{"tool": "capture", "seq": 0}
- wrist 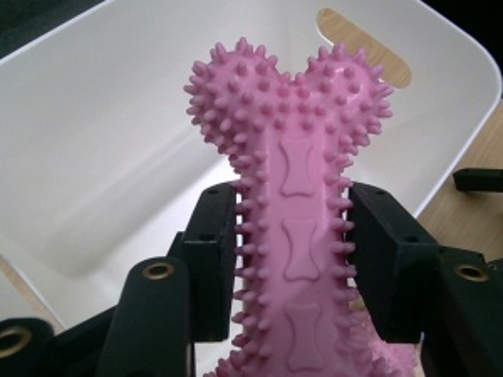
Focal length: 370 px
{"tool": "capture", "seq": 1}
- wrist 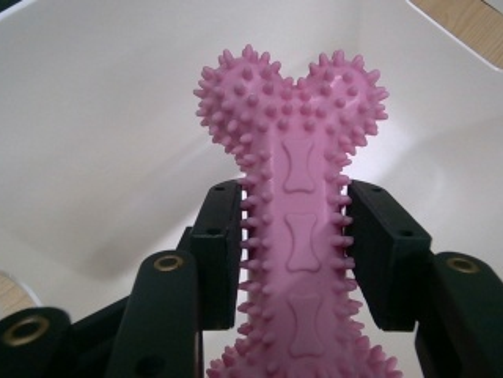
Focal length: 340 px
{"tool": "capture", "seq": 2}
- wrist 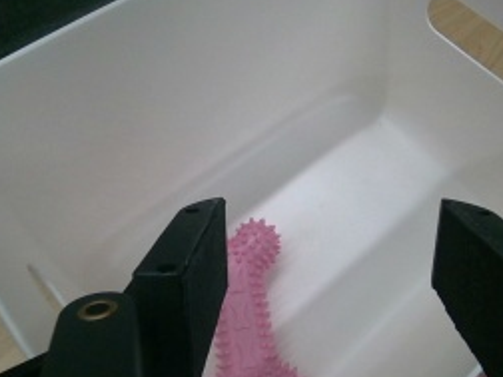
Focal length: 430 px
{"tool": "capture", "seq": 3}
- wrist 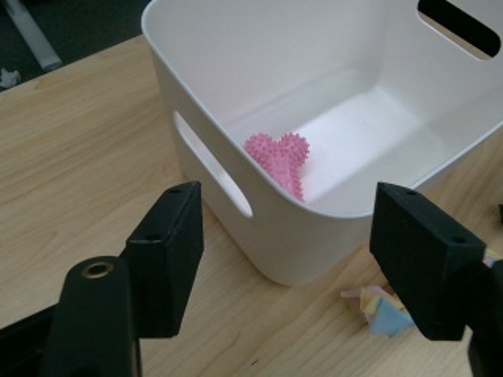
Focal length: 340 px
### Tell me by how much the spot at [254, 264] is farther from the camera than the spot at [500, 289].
216mm

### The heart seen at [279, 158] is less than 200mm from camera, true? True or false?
False

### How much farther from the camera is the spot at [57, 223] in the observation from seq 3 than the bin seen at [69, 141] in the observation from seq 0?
55mm

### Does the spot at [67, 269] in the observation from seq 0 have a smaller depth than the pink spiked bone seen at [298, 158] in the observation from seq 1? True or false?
False

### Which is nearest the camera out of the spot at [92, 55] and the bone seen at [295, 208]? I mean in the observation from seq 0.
The bone seen at [295, 208]

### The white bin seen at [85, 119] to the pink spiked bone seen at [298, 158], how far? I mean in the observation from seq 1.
129mm

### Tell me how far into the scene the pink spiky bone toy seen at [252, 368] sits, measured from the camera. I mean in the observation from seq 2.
221mm

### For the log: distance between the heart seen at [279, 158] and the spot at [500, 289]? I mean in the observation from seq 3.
235mm

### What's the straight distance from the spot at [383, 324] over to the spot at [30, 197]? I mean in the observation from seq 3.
298mm

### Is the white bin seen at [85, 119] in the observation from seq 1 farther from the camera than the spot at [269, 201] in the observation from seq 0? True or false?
True

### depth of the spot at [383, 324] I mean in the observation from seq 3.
231mm

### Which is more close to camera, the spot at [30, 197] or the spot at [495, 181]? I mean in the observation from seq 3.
The spot at [30, 197]

